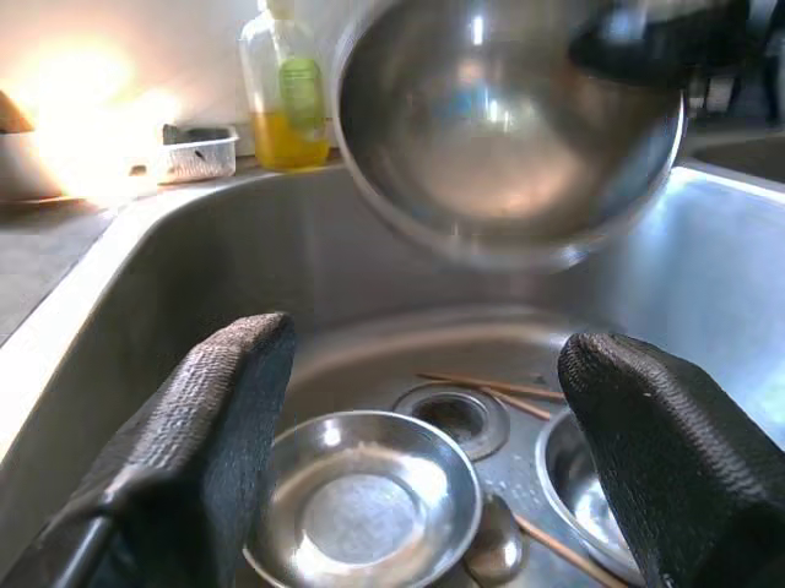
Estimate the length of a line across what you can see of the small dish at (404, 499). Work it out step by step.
Actual size: about 14.8 cm
Edge pixels: (270, 499), (481, 499)
Size in the image = 481 - 270 = 211 px
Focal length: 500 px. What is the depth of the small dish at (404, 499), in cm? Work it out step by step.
Distance from the camera = focal length * actual size / size in the image = 500 * 14.8 / 211 = 35.1 cm
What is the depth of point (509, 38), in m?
0.234
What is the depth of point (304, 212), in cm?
47.5
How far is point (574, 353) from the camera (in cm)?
9.9
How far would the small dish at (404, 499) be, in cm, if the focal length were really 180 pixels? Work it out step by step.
Distance from the camera = focal length * actual size / size in the image = 180 * 14.8 / 211 = 12.6 cm
